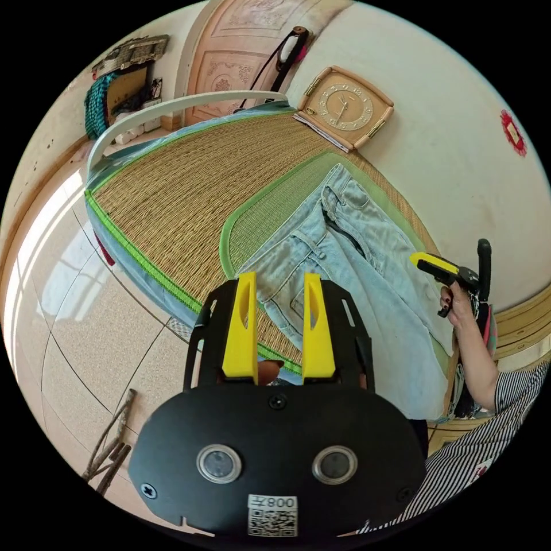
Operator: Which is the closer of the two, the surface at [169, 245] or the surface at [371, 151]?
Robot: Pretty sure it's the surface at [169, 245].
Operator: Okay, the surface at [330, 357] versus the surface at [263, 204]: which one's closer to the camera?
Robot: The nearer one is the surface at [330, 357].
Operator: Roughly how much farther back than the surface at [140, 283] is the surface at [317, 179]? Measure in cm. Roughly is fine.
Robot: My estimate is 19 cm.
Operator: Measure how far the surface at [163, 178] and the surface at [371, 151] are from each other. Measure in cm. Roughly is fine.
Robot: They're about 95 cm apart.
